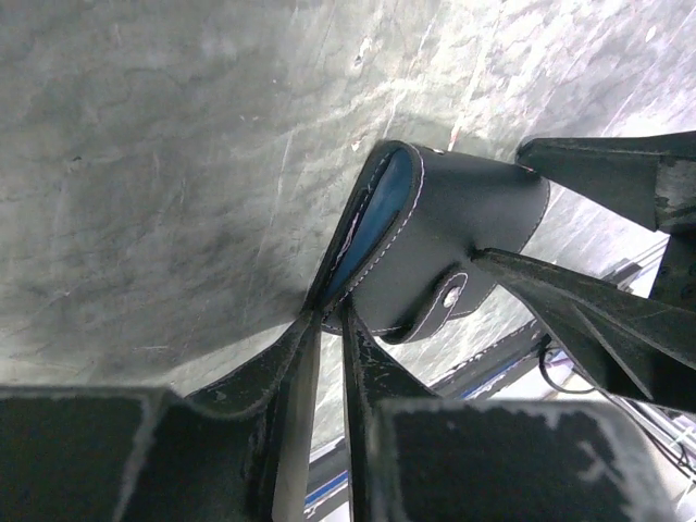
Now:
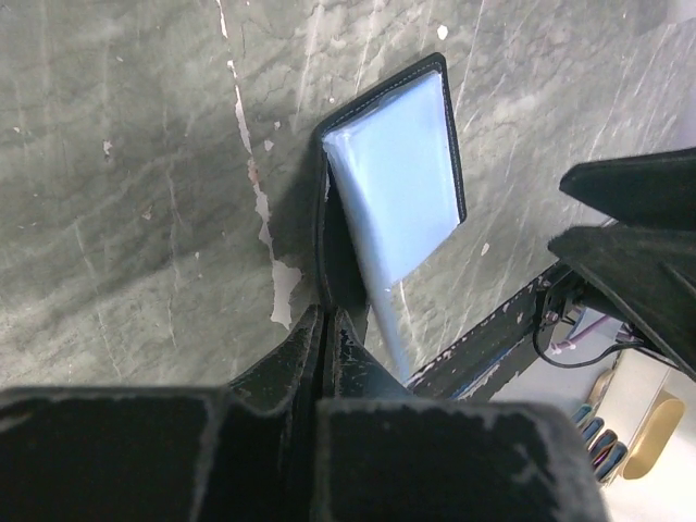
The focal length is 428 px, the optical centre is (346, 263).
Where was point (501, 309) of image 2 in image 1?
[529, 324]
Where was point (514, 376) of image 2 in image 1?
[505, 386]
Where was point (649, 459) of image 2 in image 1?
hidden
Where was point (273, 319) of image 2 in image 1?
hidden
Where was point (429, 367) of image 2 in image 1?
[460, 365]
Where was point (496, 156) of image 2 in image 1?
hidden
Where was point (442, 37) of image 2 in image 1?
[647, 39]
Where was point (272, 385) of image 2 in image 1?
on the gripper
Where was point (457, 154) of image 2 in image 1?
hidden
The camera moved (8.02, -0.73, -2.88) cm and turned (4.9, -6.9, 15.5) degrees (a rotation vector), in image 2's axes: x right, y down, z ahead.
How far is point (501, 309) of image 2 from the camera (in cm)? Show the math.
Same point in image 1: (529, 324)
Lens distortion: small
Without the rotation = (529, 324) rotated by (-4.9, 6.9, -15.5) degrees = (611, 304)
Parallax in x = 611 − 501 = 110 px
Pixels from centre = 611 − 346 = 265 px
Depth = (focal length × move right − pixels from centre × move ahead) / parallax = (428 × 8.02 − 265 × (-2.88)) / 110 = (3432.56 − (-763.2)) / 110 = 4195.76 / 110 = 38.1 cm
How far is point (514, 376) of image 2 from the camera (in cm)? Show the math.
Same point in image 1: (505, 386)
Lens distortion: small
Without the rotation = (505, 386) rotated by (-4.9, 6.9, -15.5) degrees = (607, 376)
Parallax in x = 607 − 514 = 93 px
Pixels from centre = 607 − 346 = 261 px
Depth = (focal length × move right − pixels from centre × move ahead) / parallax = (428 × 8.02 − 261 × (-2.88)) / 93 = (3432.56 − (-751.68)) / 93 = 4184.24 / 93 = 45.0 cm
